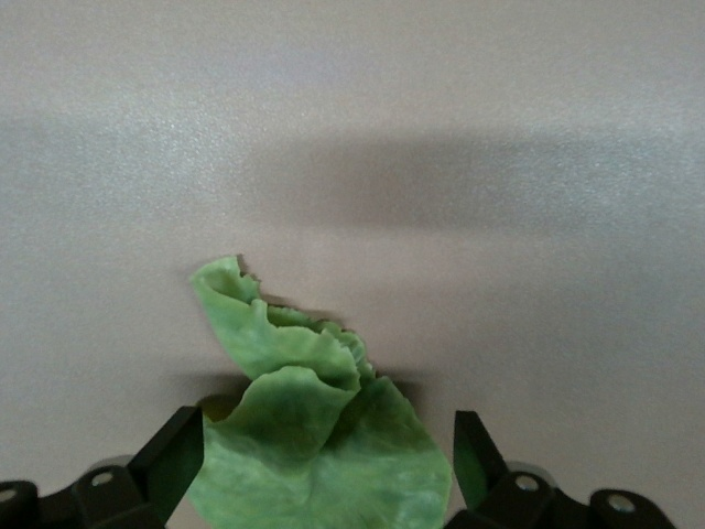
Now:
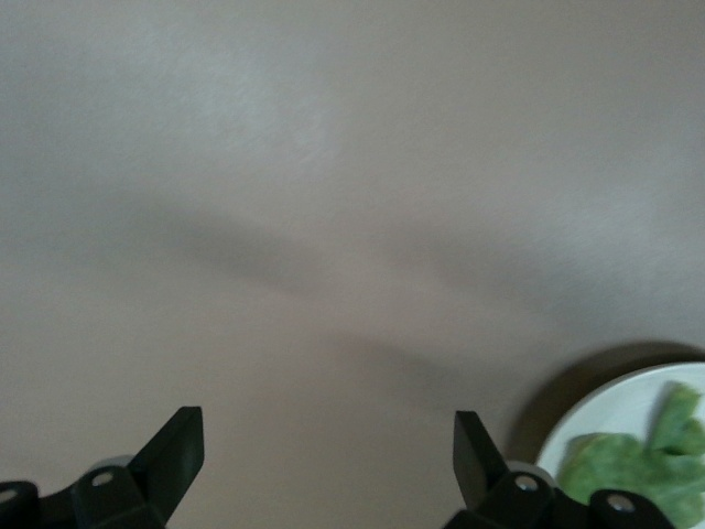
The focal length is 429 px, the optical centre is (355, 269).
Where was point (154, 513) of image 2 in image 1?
on the gripper
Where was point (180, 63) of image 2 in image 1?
[44, 139]
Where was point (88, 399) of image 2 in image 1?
out of view
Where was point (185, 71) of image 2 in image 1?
[59, 150]
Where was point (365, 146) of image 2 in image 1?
[427, 173]
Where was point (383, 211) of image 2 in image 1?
[493, 274]
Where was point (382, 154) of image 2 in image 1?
[463, 178]
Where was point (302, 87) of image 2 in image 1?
[280, 107]
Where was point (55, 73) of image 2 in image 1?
out of view
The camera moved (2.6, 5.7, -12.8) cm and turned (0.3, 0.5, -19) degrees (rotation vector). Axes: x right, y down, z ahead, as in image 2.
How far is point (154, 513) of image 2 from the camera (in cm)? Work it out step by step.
Match in image 1: it moves with the camera, so can't triangulate
Estimated depth ~ 9.1 cm
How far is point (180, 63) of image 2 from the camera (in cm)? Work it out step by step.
Match in image 1: (44, 139)
Lens distortion: small
Corrected for the turn = (44, 139) rotated by (-0.3, -0.5, 19) degrees = (98, 46)
Parallax in x = 98 - 180 = -82 px
Pixels from centre = 98 - 355 = -257 px
Depth = (focal length * move right - pixels from centre * move ahead) / parallax = (429 * 2.6 - (-257) * (-12.8)) / (-82) = (1115.4 - 3289.6) / (-82) = -2174.2 / (-82) = 26.5 cm
